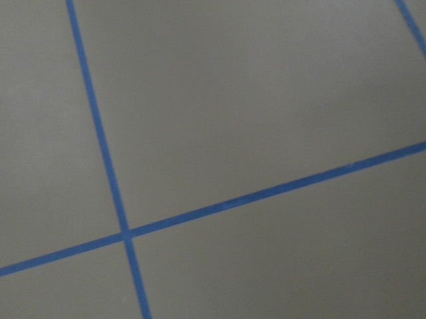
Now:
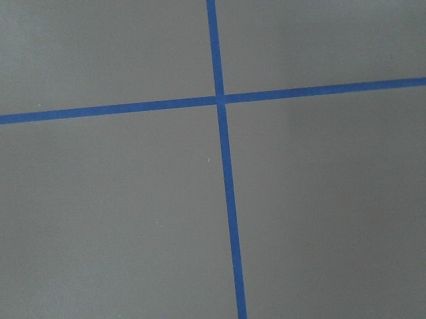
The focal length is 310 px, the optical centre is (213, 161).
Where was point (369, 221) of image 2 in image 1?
out of view
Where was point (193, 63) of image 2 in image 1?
[98, 204]
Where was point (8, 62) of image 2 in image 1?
out of view
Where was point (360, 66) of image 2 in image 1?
[259, 173]
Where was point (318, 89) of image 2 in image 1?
[221, 205]
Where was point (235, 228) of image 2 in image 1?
out of view
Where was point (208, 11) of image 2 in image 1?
[106, 153]
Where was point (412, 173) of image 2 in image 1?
[340, 276]
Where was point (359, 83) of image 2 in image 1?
[261, 190]
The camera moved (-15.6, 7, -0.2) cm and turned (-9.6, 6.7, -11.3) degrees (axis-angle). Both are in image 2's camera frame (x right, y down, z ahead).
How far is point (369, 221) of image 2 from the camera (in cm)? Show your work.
In image 1: out of view, so can't triangulate
Estimated depth ≈ 35.1 cm
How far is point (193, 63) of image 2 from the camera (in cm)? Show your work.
In image 1: (98, 204)
Lens distortion: small
Corrected for the turn = (98, 204) rotated by (9.6, -6.7, 11.3) degrees = (54, 125)
Shift in x = 54 - 193 = -139 px
Pixels from centre = 54 - 213 = -159 px
Depth = (focal length * move right - pixels from centre * move ahead) / shift = (310 * (-15.6) - (-159) * (-0.2)) / (-139) = (-4836 - 31.8) / (-139) = -4867.8 / (-139) = 35.0 cm
